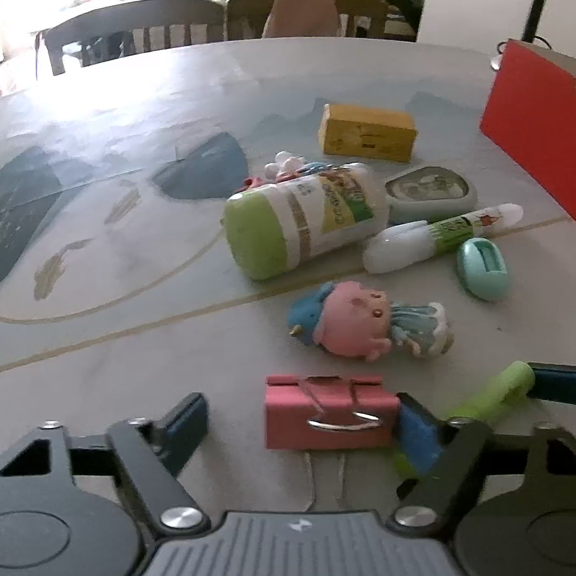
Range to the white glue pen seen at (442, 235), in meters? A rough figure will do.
0.22 meters
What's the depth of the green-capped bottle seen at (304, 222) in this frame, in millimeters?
193 millimeters
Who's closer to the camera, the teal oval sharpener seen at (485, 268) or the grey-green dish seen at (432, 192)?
the teal oval sharpener
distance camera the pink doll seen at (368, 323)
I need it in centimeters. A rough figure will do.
17 centimeters
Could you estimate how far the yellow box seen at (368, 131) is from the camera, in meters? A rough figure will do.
0.29 meters
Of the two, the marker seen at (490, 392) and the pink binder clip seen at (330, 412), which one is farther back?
the marker
